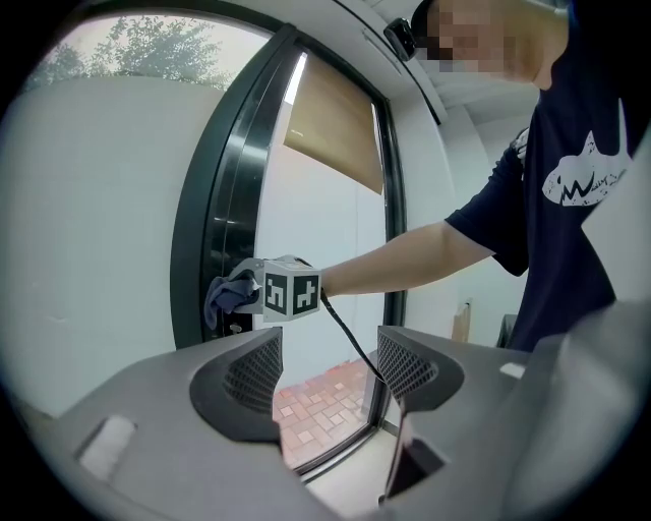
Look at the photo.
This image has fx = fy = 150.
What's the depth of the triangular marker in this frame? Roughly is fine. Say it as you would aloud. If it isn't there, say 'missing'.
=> missing
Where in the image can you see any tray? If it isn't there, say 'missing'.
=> missing
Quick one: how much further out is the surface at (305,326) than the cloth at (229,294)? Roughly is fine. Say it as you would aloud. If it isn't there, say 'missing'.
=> ten inches
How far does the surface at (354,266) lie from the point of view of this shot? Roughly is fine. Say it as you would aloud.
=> ten inches
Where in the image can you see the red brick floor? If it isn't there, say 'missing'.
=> (332,391)
